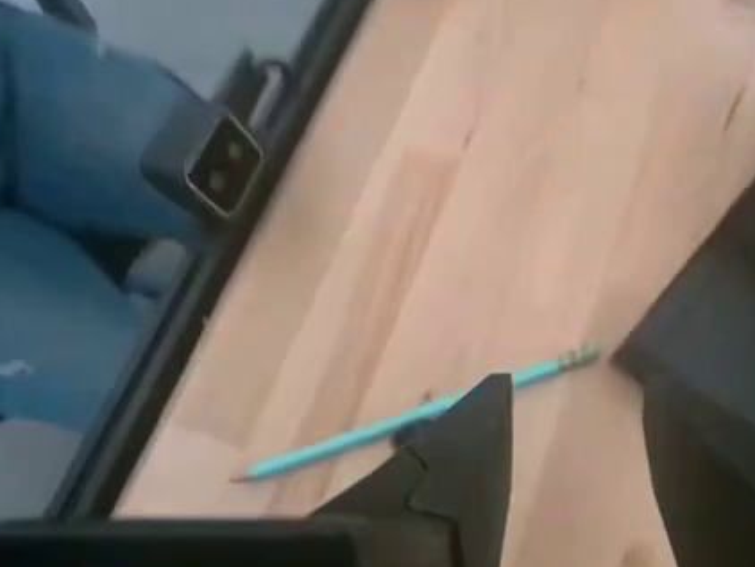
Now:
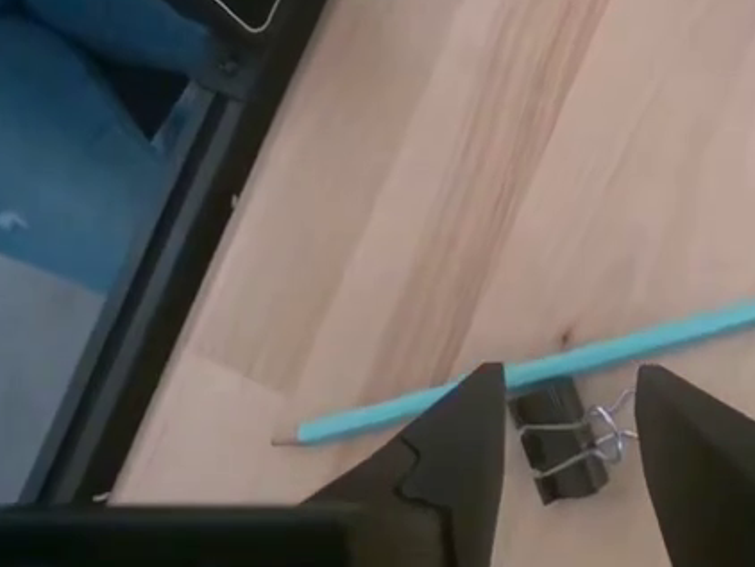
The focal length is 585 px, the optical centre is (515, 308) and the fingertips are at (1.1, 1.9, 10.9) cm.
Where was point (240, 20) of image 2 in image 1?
[217, 207]
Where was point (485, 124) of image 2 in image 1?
[375, 269]
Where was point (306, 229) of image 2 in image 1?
[257, 338]
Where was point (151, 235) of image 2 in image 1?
[147, 346]
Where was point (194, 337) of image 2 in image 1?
[173, 414]
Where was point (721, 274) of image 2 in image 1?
[518, 351]
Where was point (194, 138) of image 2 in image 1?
[180, 281]
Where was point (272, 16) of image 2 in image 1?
[239, 205]
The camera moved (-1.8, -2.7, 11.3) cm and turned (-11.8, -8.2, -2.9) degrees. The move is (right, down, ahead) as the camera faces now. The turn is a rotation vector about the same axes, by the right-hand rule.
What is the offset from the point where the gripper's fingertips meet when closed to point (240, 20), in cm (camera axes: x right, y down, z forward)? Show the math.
In image 1: (217, 207)
Lens distortion: small
Corrected for the turn = (217, 207) rotated by (11.8, 8.2, 2.9) degrees = (310, 73)
Shift in x = 310 - 240 = 70 px
Pixels from centre = 310 - 515 = -205 px
Depth = (focal length · move right - pixels from centre · move ahead) / shift = (585 · (-1.8) - (-205) · 11.3) / 70 = (-1053 - (-2316.5)) / 70 = 1263.5 / 70 = 18.1 cm
Right of the camera = (x - centre x) · depth / focal length = (240 - 515) · 18.1 / 585 = -8.5 cm
Down from the camera = (y - centre y) · depth / focal length = (20 - 308) · 18.1 / 585 = -8.9 cm
From the fingertips = (right, down, depth) - fingertips = (-8.5, -8.9, 18.1) - (1.1, 1.9, 10.9) = (-9.6, -10.8, 7.2) cm
Would the fingertips close on that exact spot? no
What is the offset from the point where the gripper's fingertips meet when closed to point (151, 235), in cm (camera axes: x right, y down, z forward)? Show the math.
In image 1: (147, 346)
Lens distortion: small
Corrected for the turn = (147, 346) rotated by (11.8, 8.2, 2.9) degrees = (253, 211)
Shift in x = 253 - 151 = 102 px
Pixels from centre = 253 - 515 = -262 px
Depth = (focal length · move right - pixels from centre · move ahead) / shift = (585 · (-1.8) - (-262) · 11.3) / 102 = (-1053 - (-2960.6)) / 102 = 1907.6 / 102 = 18.7 cm
Right of the camera ≈ -11.8 cm
Down from the camera ≈ -2.4 cm
From the fingertips = (right, down, depth) - fingertips = (-11.8, -2.4, 18.7) - (1.1, 1.9, 10.9) = (-12.9, -4.3, 7.8) cm
Would the fingertips close on that exact spot? no
